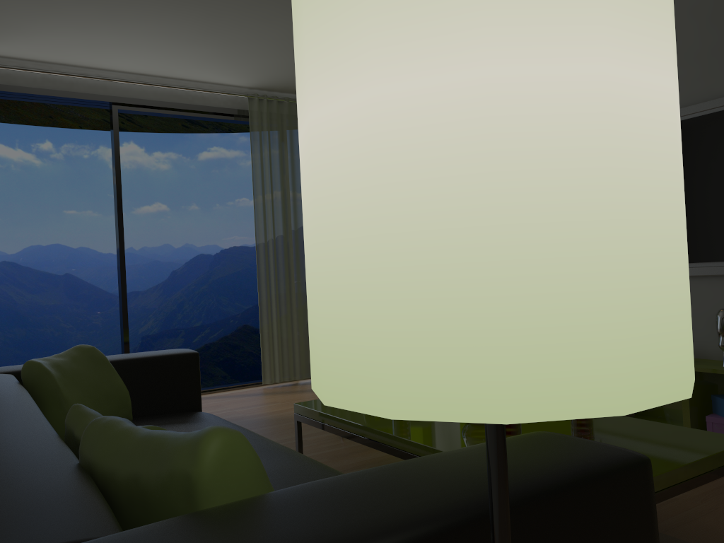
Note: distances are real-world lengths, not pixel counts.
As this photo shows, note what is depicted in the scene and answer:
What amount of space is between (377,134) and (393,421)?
2.24 meters

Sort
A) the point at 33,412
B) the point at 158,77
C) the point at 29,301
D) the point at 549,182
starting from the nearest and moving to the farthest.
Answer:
1. the point at 549,182
2. the point at 33,412
3. the point at 158,77
4. the point at 29,301

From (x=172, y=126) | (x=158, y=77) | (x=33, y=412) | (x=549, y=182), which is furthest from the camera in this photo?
(x=172, y=126)

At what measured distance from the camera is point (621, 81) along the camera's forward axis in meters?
0.36

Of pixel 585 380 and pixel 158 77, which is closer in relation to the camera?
pixel 585 380

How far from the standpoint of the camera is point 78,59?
4614 millimetres

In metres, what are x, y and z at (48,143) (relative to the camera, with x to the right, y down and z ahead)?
(-5.19, -2.13, 10.39)

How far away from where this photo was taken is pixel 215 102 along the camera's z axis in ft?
18.0

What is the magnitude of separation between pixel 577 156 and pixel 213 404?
481 centimetres

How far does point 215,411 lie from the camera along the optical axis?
461 centimetres

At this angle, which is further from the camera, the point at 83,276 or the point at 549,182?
the point at 83,276

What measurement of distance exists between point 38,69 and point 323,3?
5.00 metres

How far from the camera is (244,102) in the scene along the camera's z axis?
5.64 m

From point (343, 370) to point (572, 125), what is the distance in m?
0.21

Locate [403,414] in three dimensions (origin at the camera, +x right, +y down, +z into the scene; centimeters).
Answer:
(2, 9, 37)

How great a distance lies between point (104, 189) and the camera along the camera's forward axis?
10.8 metres

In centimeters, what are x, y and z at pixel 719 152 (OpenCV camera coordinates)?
(189, -63, 332)

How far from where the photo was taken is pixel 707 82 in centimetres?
339

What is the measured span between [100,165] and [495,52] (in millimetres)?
11519

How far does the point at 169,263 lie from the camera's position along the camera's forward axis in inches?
441

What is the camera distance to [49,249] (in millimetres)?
10334

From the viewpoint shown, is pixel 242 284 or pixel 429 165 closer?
pixel 429 165

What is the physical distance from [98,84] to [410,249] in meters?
5.28
